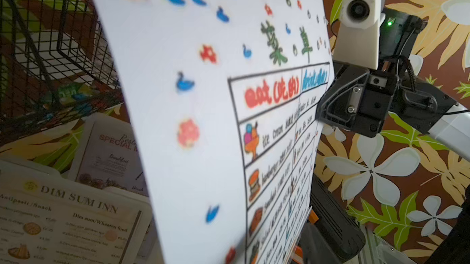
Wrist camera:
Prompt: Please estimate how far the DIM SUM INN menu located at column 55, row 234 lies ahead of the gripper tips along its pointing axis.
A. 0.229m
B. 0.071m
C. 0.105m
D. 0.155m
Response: C

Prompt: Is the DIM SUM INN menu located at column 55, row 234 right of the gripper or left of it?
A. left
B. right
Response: A

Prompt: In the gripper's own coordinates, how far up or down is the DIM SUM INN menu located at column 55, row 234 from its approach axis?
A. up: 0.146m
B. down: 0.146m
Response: B

